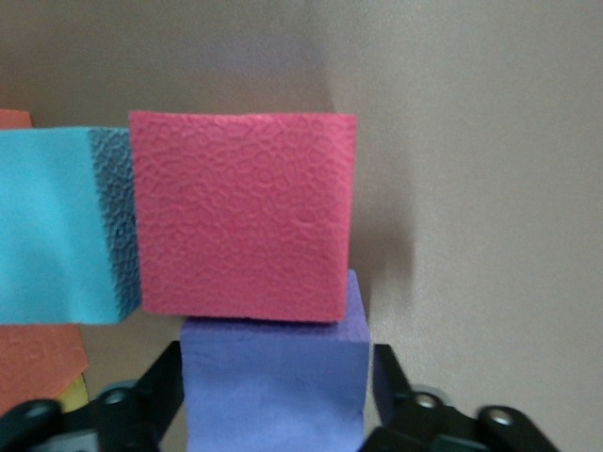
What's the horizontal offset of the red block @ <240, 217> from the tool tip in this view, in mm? 7 millimetres left
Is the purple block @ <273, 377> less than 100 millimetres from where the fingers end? Yes
